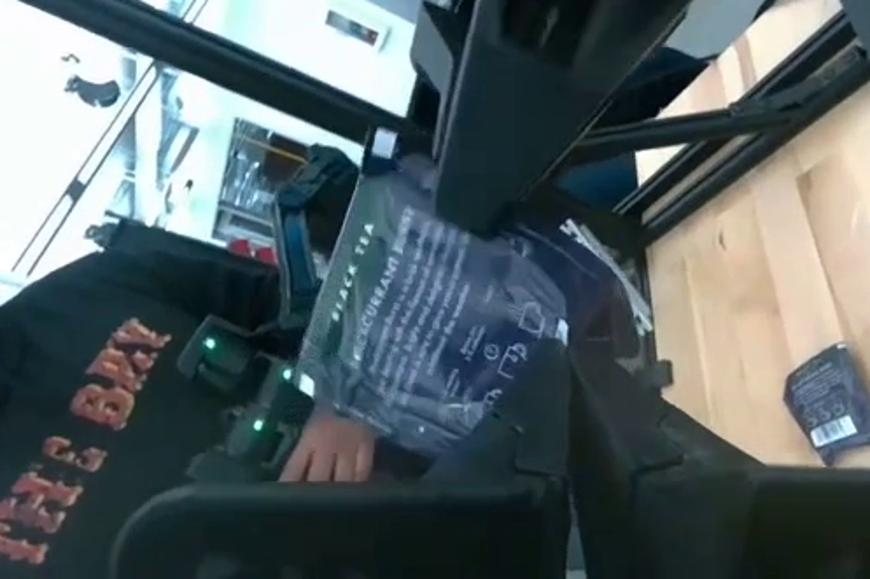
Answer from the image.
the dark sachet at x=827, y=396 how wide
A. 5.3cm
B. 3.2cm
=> A.
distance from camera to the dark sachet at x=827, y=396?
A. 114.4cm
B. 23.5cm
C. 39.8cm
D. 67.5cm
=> C.
